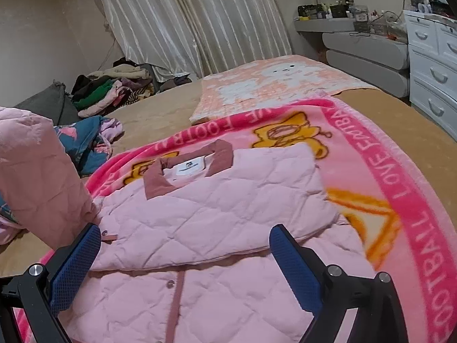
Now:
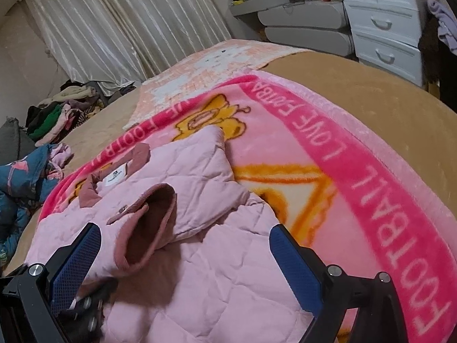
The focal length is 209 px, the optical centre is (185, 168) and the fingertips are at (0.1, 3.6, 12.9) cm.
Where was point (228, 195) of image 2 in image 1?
[327, 214]
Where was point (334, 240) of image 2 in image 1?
[396, 265]
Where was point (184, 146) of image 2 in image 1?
[282, 157]
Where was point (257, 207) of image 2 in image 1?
[347, 228]
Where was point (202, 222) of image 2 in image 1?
[305, 233]
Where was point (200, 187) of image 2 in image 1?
[302, 201]
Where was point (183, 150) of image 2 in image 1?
[282, 161]
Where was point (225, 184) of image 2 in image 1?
[325, 202]
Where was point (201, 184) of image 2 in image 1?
[304, 199]
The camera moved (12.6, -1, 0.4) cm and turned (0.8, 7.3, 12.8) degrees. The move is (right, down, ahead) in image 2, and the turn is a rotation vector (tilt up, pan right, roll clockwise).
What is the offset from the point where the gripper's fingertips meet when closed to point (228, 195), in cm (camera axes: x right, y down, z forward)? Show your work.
Match in image 1: (327, 214)
Lens distortion: too large to triangulate
Depth by eye ≈ 26.5 cm
Right of the camera = (x - centre x) × depth / focal length = (228 - 185) × 26.5 / 209 = 5.5 cm
Down from the camera = (y - centre y) × depth / focal length = (195 - 168) × 26.5 / 209 = 3.4 cm
Offset = (right, down, depth) - fingertips = (5.5, 3.4, 26.5) - (0.1, 3.6, 12.9) = (5.4, -0.2, 13.6) cm
Between the fingers? no
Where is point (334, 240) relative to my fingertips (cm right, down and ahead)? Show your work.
Match in image 1: (396, 265)
Lens distortion: too large to triangulate
Depth by eye ≈ 17.7 cm
Right of the camera ≈ 16.3 cm
Down from the camera ≈ 7.9 cm
Offset = (right, down, depth) - fingertips = (16.3, 7.9, 17.7) - (0.1, 3.6, 12.9) = (16.2, 4.3, 4.8) cm
Between the fingers? no
